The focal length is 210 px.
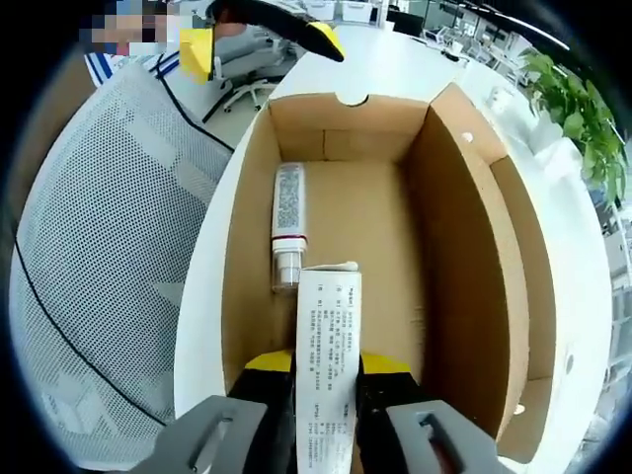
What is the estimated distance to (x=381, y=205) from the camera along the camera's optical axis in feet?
0.656

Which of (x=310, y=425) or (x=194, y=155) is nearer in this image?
(x=310, y=425)

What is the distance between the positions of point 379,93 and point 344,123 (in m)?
0.222

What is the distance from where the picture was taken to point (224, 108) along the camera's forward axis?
4.533ft

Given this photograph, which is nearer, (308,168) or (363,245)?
(363,245)

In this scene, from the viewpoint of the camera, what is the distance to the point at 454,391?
12.4 centimetres

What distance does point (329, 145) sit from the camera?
19.2cm

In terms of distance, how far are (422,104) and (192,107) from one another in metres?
1.960

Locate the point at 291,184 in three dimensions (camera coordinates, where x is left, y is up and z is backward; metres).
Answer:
(0.031, 0.063, -0.178)

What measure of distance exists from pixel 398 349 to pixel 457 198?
0.440ft

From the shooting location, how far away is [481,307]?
0.113m

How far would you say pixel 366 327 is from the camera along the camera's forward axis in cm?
16.4

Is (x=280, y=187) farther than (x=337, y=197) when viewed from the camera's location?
No

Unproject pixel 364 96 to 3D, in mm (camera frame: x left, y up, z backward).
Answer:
(-67, 274, -280)

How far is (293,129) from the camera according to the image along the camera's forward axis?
16.9 centimetres

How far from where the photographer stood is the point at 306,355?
0.080m

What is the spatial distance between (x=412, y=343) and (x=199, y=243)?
9.02 inches
